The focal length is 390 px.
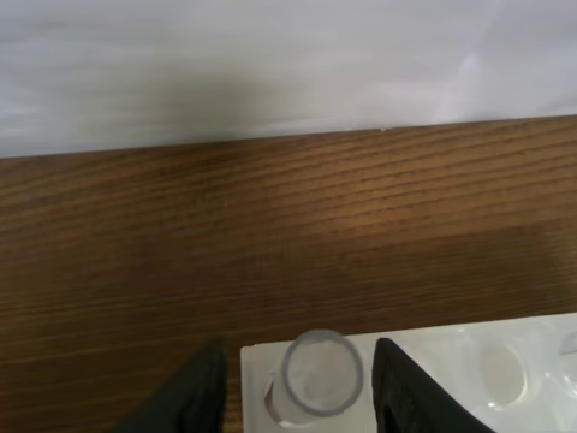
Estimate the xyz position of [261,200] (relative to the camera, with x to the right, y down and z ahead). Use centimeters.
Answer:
(-1.6, -1.0, 24.1)

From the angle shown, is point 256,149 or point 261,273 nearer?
point 261,273

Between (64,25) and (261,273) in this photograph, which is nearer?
(64,25)

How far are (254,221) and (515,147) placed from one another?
0.602ft

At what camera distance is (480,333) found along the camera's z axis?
4.69 inches

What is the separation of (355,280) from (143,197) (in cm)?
13.7

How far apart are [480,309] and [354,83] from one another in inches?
5.80

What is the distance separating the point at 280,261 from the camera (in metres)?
0.224

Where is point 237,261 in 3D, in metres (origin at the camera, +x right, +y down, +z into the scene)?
(-0.029, 0.026, 0.224)

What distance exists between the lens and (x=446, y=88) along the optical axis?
23.8 centimetres

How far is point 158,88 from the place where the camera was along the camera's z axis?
0.710 ft

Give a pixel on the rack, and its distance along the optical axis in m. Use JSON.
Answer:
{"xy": [498, 373], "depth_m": 0.114}

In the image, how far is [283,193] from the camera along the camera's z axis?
0.798ft

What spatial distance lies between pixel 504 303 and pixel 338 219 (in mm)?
104

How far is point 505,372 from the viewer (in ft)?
0.374

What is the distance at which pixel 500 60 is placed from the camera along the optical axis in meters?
0.222

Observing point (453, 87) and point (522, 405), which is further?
point (453, 87)

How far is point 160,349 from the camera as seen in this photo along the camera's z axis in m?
0.204
